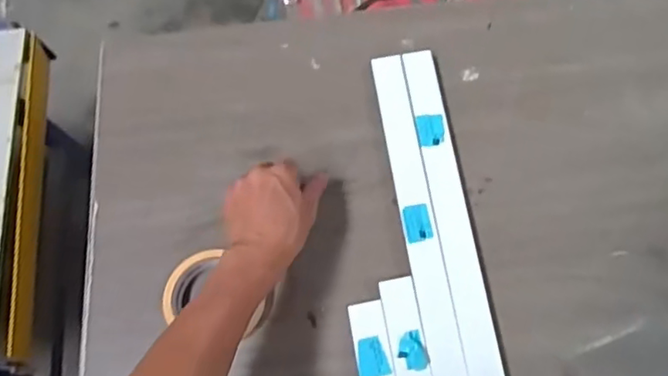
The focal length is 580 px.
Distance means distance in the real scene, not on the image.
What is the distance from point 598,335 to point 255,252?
346 millimetres

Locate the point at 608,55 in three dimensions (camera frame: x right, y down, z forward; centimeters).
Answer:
(33.2, -16.0, 67.3)

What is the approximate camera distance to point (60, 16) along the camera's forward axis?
79.87 inches

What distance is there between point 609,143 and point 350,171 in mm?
293

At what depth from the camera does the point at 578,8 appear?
0.708 m

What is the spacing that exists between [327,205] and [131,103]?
27.1 cm

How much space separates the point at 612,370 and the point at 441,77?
1.231 feet

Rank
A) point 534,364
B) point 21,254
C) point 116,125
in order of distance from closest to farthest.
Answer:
1. point 534,364
2. point 116,125
3. point 21,254

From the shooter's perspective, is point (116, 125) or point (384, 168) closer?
point (384, 168)

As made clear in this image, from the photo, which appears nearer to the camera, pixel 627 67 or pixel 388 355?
pixel 388 355

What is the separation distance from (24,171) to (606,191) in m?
0.961

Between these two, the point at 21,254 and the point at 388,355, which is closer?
the point at 388,355

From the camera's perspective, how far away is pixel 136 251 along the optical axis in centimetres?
66.4

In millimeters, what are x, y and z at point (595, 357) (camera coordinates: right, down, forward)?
(259, 168, 534)

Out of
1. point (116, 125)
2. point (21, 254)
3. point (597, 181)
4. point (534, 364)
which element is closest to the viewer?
point (534, 364)

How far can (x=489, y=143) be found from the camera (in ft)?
2.133

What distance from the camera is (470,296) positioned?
1.850ft

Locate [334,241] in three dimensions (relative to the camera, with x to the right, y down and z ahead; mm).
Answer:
(3, 58, 629)

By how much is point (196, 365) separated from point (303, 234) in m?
0.161

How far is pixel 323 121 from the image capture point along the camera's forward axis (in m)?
0.689

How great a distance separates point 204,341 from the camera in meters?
0.460

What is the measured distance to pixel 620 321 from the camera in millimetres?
545

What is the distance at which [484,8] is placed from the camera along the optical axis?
735 mm
